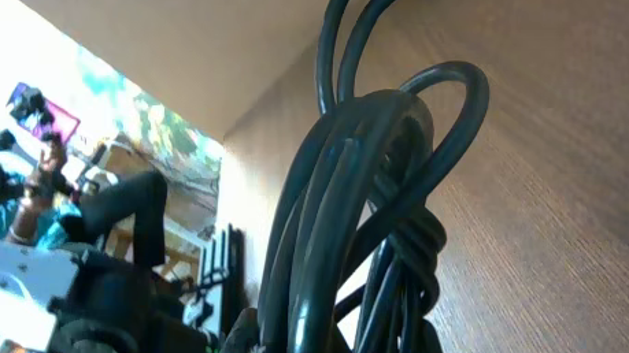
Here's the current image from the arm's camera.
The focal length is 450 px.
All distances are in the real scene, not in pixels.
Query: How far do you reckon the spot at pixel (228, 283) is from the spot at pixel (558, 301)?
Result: Best guess: 14 in.
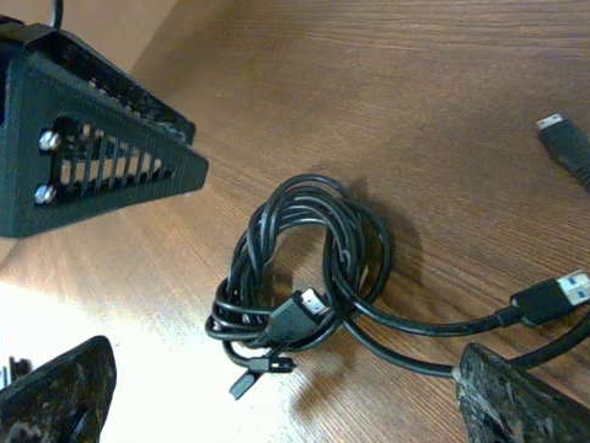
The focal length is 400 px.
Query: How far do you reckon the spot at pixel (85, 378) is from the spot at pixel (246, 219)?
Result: Best guess: 10 in.
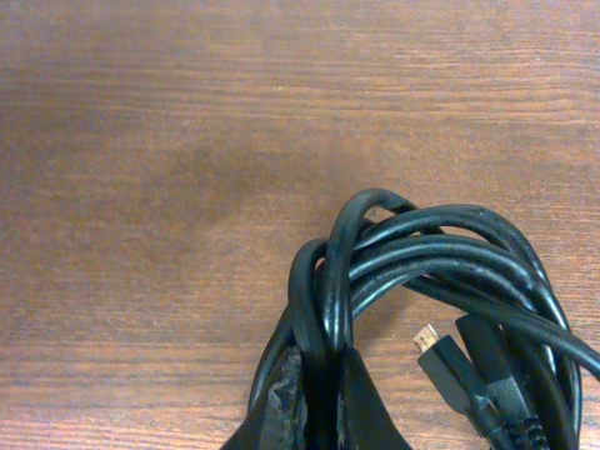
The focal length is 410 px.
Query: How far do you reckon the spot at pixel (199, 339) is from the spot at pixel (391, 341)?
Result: Best guess: 4 in.
